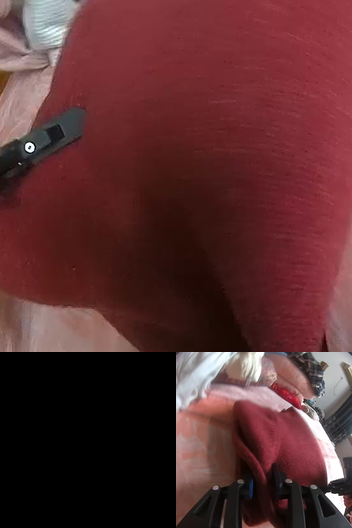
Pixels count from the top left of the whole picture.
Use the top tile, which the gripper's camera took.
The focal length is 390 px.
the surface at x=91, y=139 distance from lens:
0.216 m
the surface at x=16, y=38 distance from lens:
0.543 m
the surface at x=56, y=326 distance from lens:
0.295 m
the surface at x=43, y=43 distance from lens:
0.439 m
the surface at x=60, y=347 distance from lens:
0.286 m
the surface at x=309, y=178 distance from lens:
0.120 m
